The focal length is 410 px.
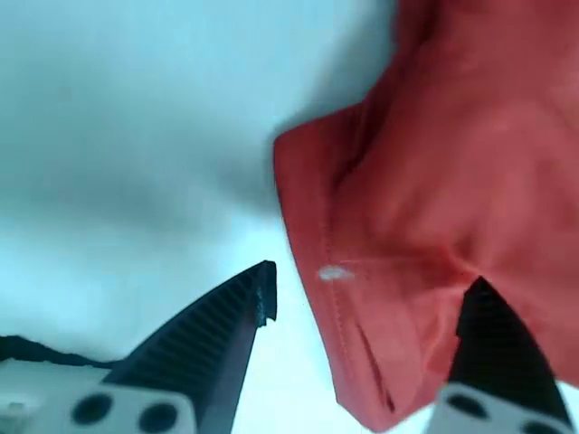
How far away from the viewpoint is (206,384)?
8.3 centimetres

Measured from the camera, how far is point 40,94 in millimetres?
123

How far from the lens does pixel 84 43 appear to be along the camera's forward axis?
0.388ft

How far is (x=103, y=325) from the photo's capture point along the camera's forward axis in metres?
0.153

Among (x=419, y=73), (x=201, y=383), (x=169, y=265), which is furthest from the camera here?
(x=169, y=265)

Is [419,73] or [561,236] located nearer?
[419,73]

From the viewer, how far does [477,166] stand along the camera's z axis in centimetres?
13.4

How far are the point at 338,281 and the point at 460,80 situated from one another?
0.077 metres

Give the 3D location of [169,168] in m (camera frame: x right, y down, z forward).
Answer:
(-0.042, -0.016, 0.133)

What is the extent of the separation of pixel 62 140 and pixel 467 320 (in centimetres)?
12.8

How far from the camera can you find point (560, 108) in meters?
0.132

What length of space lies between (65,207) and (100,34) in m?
0.056

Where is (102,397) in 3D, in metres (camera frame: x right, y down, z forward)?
(-0.035, 0.033, 0.074)

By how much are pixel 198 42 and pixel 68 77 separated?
4.0 centimetres

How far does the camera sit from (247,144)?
131 millimetres

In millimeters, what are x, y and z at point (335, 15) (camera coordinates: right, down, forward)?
(11, -58, 118)

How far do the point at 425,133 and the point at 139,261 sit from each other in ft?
0.347

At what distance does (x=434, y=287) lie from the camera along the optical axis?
0.140 metres

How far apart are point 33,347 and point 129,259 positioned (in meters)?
0.051

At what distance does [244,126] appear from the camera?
12.9cm

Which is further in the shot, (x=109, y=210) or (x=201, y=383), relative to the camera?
(x=109, y=210)

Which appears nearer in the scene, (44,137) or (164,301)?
(44,137)

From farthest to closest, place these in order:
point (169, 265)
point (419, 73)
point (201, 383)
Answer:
1. point (169, 265)
2. point (419, 73)
3. point (201, 383)
